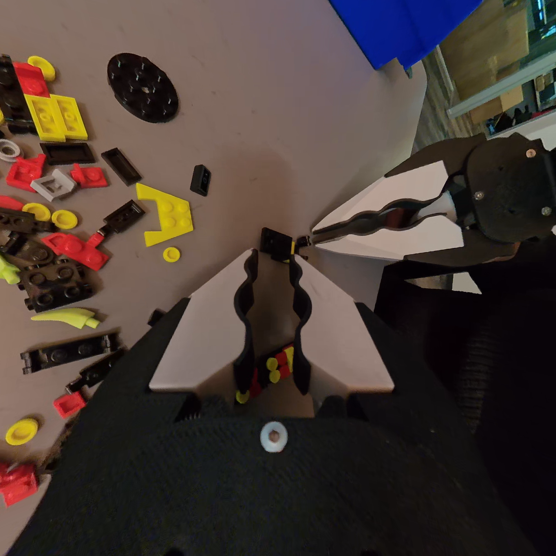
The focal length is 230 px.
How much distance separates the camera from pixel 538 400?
0.162m

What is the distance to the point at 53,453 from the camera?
89 millimetres

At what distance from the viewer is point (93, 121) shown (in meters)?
0.108

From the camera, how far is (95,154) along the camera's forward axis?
10.8 centimetres

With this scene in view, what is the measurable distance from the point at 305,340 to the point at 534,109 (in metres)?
5.579

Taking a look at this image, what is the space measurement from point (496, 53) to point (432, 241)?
4956 mm

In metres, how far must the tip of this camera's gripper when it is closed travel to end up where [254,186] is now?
0.054

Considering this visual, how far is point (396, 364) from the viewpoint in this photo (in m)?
0.070

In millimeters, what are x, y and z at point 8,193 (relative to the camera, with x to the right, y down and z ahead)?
(-104, -32, 90)

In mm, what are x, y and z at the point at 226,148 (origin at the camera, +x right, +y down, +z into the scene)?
(-34, -84, 151)

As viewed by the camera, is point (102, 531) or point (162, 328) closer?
point (102, 531)

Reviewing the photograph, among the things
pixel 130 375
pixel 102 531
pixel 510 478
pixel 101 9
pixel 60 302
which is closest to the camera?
pixel 102 531

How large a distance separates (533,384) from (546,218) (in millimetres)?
117

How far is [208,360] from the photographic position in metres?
0.071

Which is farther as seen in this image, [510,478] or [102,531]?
[510,478]

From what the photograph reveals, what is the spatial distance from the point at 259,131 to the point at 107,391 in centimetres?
17.7

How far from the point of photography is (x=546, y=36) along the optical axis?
3096mm

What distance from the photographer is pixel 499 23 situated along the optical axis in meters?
2.913

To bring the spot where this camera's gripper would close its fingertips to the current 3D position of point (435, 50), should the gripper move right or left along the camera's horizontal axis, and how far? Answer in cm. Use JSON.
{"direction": "right", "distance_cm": 195.7}

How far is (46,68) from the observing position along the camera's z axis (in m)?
0.097

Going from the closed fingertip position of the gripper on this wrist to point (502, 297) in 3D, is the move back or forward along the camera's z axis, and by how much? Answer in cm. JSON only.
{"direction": "forward", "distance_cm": 8.3}

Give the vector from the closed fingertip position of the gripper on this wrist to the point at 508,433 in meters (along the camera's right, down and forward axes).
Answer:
(0.159, 0.122, 0.008)

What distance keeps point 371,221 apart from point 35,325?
242 mm

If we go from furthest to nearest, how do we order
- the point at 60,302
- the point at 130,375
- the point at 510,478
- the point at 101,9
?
the point at 510,478, the point at 101,9, the point at 60,302, the point at 130,375

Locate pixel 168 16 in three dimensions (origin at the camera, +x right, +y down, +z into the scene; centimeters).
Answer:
(-6.3, -15.0, 13.4)

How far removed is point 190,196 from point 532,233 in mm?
221

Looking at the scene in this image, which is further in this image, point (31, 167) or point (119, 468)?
point (31, 167)
